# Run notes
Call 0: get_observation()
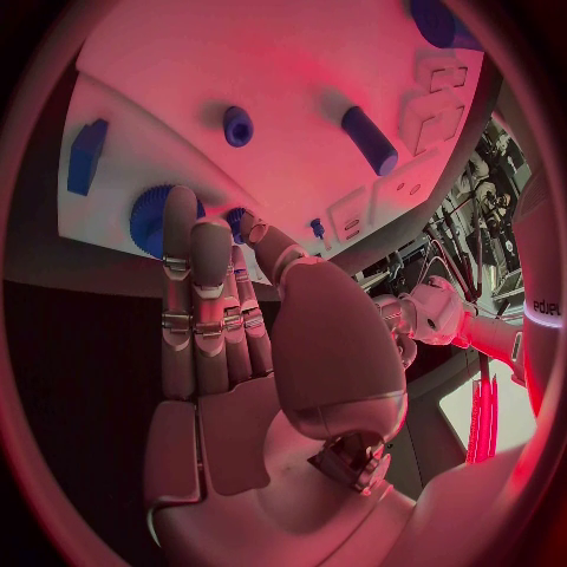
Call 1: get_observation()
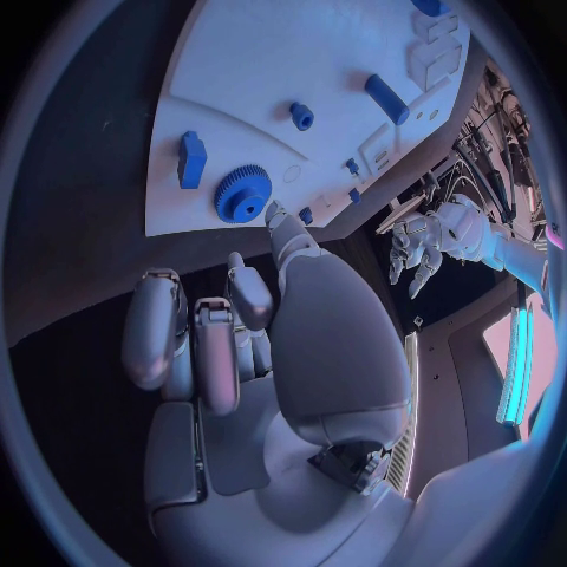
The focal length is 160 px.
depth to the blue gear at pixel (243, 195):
13.1 cm
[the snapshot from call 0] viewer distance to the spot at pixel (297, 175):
11.1 cm
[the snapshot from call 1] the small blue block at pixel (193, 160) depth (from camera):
6.9 cm
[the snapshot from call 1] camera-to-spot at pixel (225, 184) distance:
12.1 cm
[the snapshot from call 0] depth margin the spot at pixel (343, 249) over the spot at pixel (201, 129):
25.5 cm
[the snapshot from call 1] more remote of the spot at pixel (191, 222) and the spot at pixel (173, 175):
the spot at pixel (191, 222)
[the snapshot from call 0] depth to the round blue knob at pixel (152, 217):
8.2 cm
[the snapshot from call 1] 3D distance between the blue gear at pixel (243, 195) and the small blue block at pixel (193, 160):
6.4 cm
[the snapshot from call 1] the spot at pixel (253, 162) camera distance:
12.4 cm
